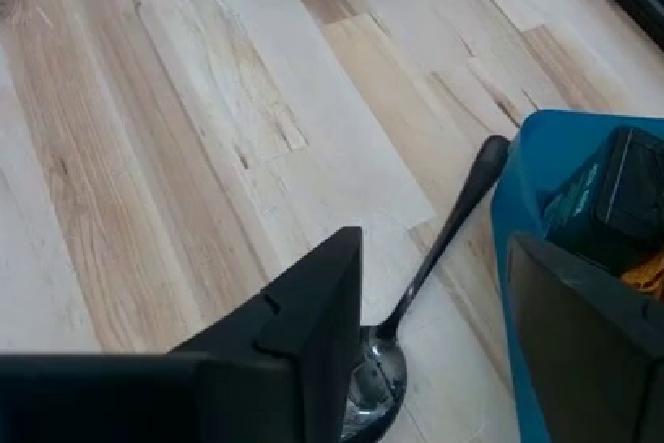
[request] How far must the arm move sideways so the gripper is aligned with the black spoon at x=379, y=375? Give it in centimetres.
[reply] left 1.4 centimetres
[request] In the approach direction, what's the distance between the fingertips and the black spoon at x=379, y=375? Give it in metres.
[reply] 0.087 metres
